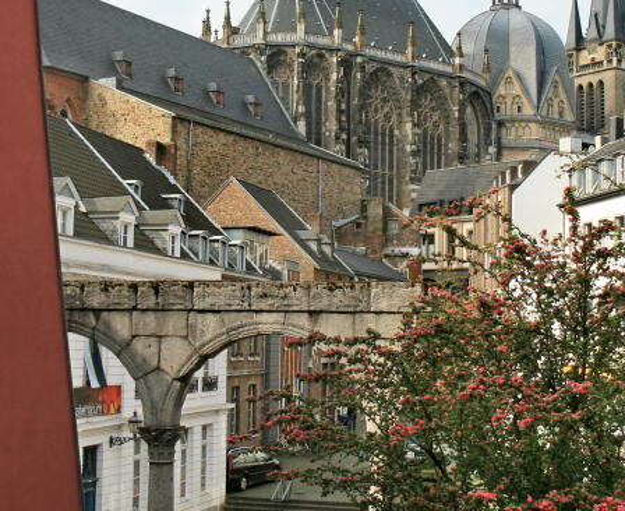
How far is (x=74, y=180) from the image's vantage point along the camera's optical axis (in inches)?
1131

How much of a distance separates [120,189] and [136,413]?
7.26m

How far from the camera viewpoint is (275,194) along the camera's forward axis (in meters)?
55.0

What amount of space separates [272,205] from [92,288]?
118ft

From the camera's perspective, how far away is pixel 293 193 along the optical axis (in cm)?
6621

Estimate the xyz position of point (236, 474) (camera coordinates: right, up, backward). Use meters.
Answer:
(-2.13, -6.10, -35.68)

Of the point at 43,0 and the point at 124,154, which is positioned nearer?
the point at 124,154

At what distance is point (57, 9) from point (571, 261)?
155ft

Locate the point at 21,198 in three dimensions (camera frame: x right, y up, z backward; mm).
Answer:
(-2438, 479, -10431)

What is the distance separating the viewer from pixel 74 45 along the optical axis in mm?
54705

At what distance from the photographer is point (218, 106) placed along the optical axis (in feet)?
216

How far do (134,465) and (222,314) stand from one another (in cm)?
1100

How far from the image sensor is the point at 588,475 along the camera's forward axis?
10.2 m

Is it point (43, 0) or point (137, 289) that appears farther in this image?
point (43, 0)

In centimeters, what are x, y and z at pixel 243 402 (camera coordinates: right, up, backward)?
(-231, -489, -4226)

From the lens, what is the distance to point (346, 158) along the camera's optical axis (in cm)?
7831

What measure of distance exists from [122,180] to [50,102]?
2163 centimetres

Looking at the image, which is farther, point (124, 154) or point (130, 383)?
point (124, 154)

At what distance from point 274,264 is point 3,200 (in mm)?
32829

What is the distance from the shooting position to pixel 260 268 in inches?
1509

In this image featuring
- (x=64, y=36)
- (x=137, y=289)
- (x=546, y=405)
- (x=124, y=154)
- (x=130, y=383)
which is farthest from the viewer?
(x=64, y=36)

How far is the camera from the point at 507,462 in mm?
9969

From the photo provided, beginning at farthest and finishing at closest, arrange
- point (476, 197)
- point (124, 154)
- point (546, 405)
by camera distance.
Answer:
point (124, 154) > point (476, 197) > point (546, 405)
